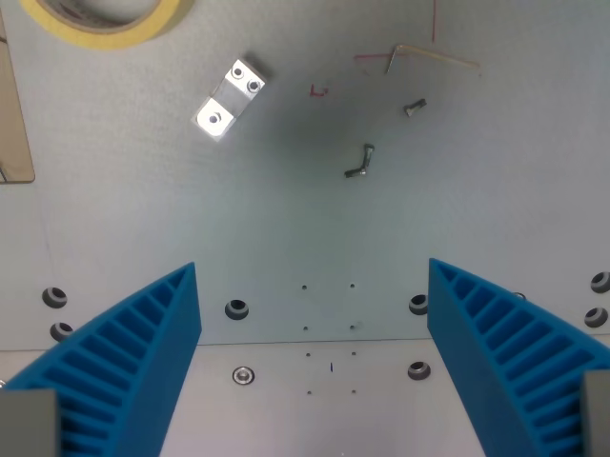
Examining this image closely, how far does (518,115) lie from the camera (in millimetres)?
300

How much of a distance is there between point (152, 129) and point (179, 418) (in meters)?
0.194

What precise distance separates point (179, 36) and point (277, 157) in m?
0.076

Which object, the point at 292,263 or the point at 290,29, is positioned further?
the point at 292,263

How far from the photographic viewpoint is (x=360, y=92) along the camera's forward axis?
293mm

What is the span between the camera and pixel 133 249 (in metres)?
0.329

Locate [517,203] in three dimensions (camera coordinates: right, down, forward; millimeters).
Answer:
(116, -17, 321)

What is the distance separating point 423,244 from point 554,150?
0.084 metres

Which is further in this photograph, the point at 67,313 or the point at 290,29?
the point at 67,313

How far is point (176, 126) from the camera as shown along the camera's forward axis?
0.981 ft

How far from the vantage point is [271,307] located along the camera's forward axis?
34.7 centimetres

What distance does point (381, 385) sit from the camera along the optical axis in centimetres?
37.3

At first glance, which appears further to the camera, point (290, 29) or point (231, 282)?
point (231, 282)

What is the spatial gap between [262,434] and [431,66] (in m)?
0.258

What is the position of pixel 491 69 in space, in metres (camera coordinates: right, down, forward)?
(0.091, -0.083, 0.289)

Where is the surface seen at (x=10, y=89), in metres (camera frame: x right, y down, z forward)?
(-0.147, -0.072, 0.288)

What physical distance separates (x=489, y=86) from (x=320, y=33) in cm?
8.9

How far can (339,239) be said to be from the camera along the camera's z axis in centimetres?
32.9

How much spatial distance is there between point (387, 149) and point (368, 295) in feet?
0.297

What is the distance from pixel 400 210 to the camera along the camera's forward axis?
32.2cm

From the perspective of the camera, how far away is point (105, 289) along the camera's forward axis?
33.9cm
